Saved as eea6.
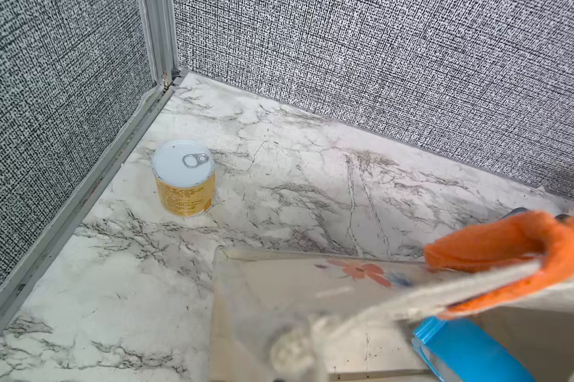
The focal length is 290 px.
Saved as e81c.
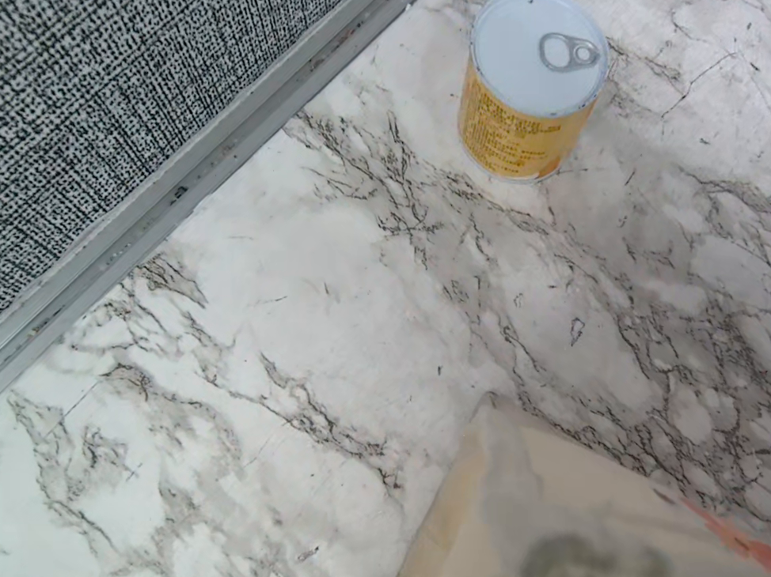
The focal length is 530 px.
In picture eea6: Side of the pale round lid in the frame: left.
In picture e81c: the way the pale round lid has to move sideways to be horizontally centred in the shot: left.
